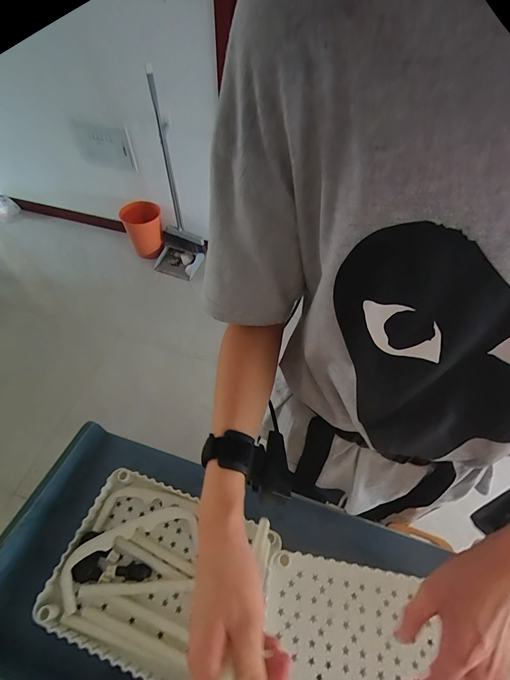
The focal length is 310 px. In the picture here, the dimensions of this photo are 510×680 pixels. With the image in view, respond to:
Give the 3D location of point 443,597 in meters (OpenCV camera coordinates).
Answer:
(0.180, 0.245, 0.295)

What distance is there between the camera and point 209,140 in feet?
5.984

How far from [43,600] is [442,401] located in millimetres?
553

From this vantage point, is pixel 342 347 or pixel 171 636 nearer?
pixel 342 347

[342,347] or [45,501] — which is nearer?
[342,347]

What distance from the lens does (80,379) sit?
201.2 cm

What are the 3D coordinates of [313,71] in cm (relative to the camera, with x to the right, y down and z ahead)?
(3.2, -14.6, 16.9)

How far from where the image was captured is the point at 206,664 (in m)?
0.219

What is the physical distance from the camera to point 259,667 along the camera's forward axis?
8.75 inches

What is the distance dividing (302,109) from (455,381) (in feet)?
0.802

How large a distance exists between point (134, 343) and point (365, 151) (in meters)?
2.110

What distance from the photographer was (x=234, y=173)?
233 millimetres

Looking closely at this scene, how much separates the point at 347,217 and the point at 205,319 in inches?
80.96

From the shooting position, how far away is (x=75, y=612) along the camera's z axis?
41.6 cm

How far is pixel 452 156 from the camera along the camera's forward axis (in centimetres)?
16.8

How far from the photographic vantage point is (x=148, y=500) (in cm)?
50.0

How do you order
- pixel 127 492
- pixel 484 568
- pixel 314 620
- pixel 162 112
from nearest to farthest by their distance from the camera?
1. pixel 484 568
2. pixel 314 620
3. pixel 127 492
4. pixel 162 112

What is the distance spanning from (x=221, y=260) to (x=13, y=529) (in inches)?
17.90

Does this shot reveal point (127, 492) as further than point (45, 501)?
Yes

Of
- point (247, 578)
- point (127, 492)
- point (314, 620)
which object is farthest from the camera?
point (127, 492)

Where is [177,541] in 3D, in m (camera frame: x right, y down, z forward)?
(-0.119, 0.310, 0.476)

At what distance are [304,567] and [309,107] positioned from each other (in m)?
0.523

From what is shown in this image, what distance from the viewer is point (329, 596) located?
418 mm
